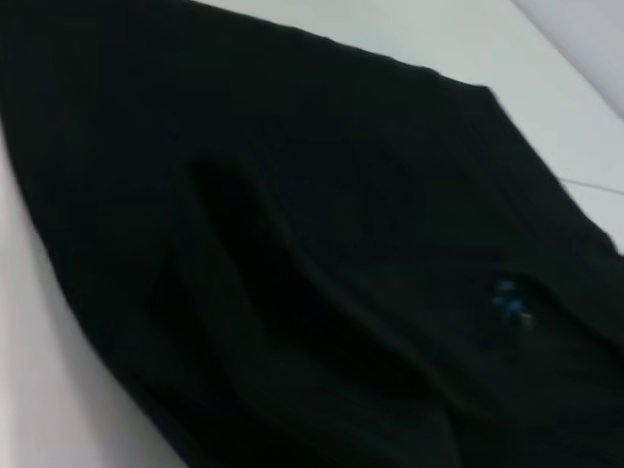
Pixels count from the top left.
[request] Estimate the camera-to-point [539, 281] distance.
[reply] 0.456 metres
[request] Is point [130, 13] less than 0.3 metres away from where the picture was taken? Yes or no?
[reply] no
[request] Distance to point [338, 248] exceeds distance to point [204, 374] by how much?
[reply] 0.116 metres
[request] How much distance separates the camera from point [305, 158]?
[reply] 0.400 metres
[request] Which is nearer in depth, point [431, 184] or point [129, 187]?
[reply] point [129, 187]
